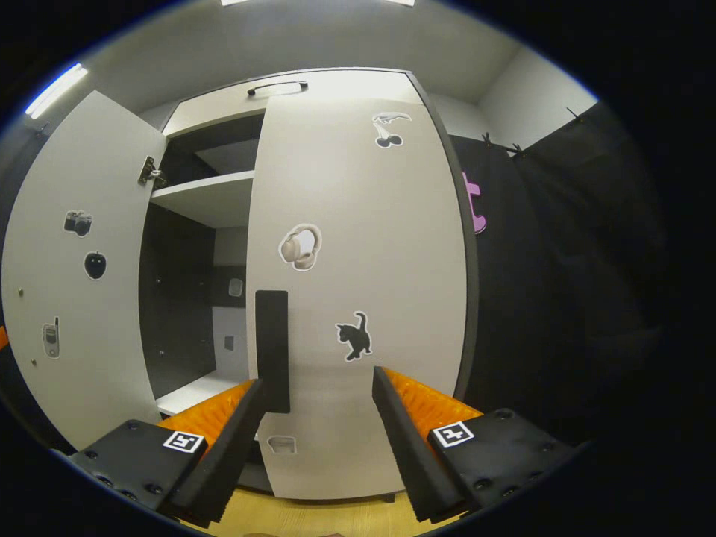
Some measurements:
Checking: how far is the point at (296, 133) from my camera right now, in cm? The depth is 26.6 cm.
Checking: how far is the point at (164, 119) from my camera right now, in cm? The depth is 29.1 cm.
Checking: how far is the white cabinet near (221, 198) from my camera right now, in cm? The depth is 37.4 cm.
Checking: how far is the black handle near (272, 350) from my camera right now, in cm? The depth is 19.7 cm.
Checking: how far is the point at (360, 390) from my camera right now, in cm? The depth is 22.9 cm.
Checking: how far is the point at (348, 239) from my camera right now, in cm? The depth is 25.0 cm.
